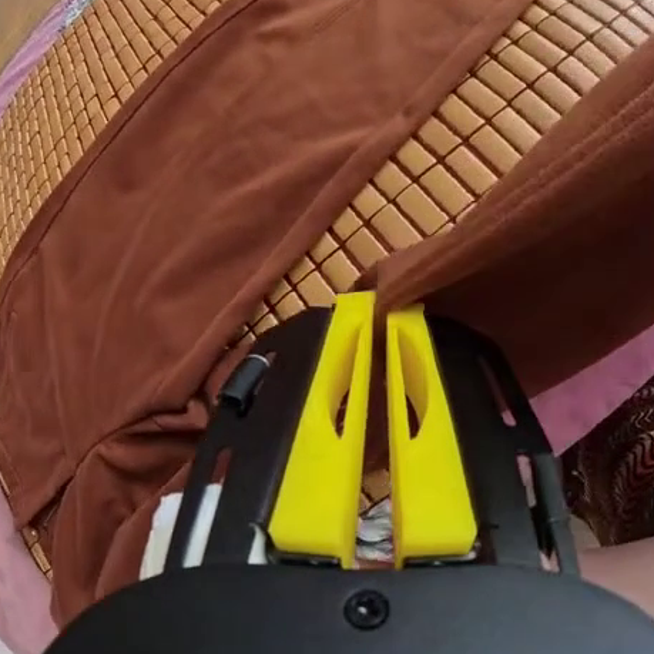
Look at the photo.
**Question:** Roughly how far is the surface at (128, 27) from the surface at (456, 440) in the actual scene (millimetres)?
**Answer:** 692 mm

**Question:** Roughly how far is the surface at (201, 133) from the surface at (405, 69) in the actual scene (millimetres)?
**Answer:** 210 mm

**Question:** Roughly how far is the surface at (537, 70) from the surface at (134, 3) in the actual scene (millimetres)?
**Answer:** 613 mm

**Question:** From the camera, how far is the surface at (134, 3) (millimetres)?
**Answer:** 469 mm

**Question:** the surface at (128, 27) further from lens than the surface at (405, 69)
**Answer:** yes

